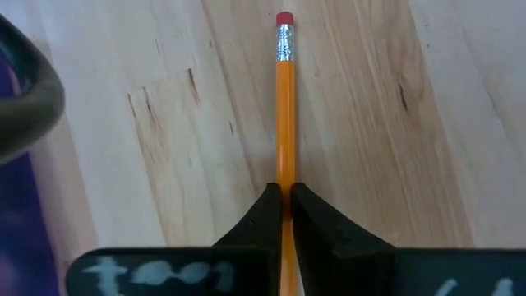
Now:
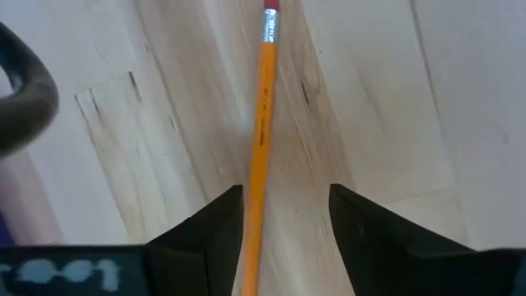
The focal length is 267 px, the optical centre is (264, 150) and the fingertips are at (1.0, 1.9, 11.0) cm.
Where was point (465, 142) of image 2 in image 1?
out of view
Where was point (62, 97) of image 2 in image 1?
[113, 96]
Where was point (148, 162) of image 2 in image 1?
[199, 172]
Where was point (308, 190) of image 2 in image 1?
[400, 221]
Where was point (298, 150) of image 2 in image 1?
[389, 171]
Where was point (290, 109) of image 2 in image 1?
[382, 119]
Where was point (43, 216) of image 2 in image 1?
[83, 225]
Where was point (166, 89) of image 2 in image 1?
[228, 88]
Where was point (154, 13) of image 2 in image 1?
[222, 6]
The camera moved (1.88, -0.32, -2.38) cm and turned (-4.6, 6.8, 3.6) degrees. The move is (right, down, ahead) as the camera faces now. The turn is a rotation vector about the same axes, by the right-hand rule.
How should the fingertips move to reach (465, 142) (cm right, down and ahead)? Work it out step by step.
Same point in image 1: out of view, so can't triangulate
Depth: about 11.8 cm
Right of the camera = (x - centre x) * depth / focal length = (465 - 264) * 11.8 / 267 = 8.9 cm
Down from the camera = (y - centre y) * depth / focal length = (142 - 150) * 11.8 / 267 = -0.4 cm
From the fingertips = (right, down, depth) - fingertips = (8.9, -0.4, 11.8) - (1.0, 1.9, 11.0) = (7.9, -2.3, 0.8) cm
Between the fingers? no
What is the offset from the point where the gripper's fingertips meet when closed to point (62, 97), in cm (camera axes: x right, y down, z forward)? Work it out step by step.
Same point in image 1: (113, 96)
Lens distortion: small
Without the rotation = (113, 96) rotated by (4.6, -6.8, -3.6) degrees = (60, 80)
Parallax in y = 80 - 97 = -17 px
Pixels from centre = 80 - 150 = -70 px
Depth = (focal length * move down - pixels from centre * move ahead) / parallax = (267 * (-0.32) - (-70) * (-2.38)) / (-17) = (-85.44 - 166.6) / (-17) = -252.04 / (-17) = 14.8 cm
Right of the camera: about -11.4 cm
Down from the camera: about -3.0 cm
From the fingertips = (right, down, depth) - fingertips = (-11.4, -3.0, 14.8) - (1.0, 1.9, 11.0) = (-12.4, -4.9, 3.8) cm
Between the fingers? no
